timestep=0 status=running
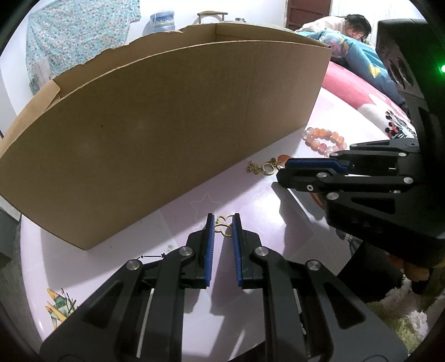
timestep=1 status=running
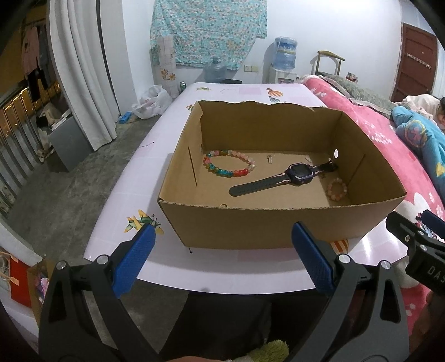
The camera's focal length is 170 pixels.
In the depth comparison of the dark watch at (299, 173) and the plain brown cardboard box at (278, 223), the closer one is the plain brown cardboard box.
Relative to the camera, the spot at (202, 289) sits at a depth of 18 centimeters.
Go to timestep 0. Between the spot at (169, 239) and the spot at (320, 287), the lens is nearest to the spot at (320, 287).
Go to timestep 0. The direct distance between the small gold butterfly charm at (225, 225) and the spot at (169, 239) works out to 5 centimeters.
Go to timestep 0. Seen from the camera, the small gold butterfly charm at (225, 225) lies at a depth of 13 centimeters.
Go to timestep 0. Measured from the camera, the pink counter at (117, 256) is 11 centimeters away.
